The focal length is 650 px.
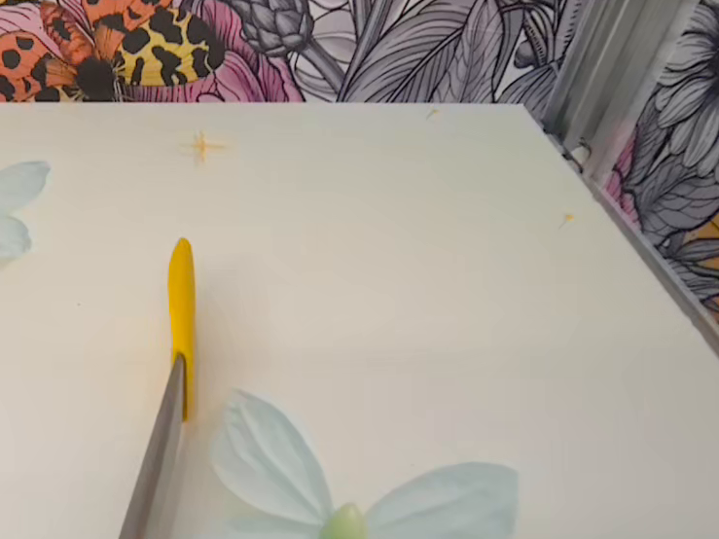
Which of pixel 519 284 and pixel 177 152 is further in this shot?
pixel 177 152

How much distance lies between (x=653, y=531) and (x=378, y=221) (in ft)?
0.55

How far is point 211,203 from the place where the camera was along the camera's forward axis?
0.33 meters

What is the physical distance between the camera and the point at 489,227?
357mm

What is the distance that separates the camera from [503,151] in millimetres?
415

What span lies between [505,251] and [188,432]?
184mm

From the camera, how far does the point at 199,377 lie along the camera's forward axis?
242mm

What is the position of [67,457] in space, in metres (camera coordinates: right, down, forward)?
(-0.098, 0.059, 0.201)

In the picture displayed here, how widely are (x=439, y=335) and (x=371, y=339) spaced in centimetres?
2.9

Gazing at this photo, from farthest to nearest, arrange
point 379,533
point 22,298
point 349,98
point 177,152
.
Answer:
point 349,98 → point 177,152 → point 22,298 → point 379,533

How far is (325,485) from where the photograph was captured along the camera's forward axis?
0.22m

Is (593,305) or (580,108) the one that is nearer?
(593,305)

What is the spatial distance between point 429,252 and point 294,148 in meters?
0.10

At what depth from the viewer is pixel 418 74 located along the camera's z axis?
1.536 feet

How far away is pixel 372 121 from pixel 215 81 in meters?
0.10

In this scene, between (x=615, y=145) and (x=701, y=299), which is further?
(x=615, y=145)

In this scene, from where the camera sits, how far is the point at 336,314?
287 millimetres

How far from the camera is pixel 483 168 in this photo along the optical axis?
399mm

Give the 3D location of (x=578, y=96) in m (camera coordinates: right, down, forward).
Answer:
(0.126, -0.097, 0.491)

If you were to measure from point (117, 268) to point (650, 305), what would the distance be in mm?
232

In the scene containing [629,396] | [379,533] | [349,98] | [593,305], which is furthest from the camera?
[349,98]

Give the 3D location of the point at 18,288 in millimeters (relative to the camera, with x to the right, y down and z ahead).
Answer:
(-145, 6, 257)

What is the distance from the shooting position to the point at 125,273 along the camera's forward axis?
27.8cm
